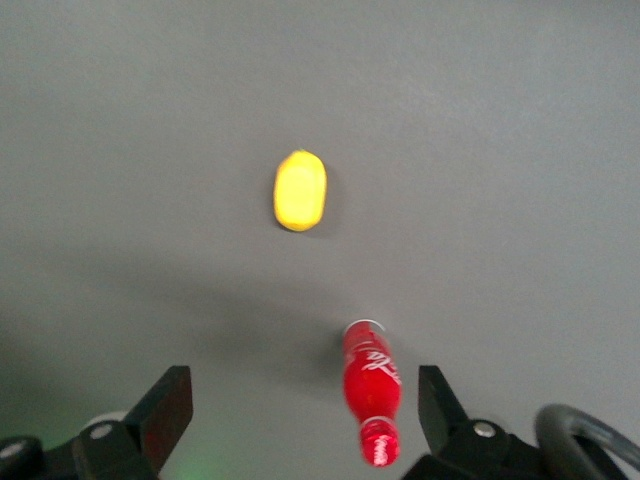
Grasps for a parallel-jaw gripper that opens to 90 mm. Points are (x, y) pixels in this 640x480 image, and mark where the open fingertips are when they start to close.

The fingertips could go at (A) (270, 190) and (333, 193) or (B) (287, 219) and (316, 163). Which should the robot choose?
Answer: A

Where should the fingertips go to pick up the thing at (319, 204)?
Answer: [[268, 189], [335, 193]]

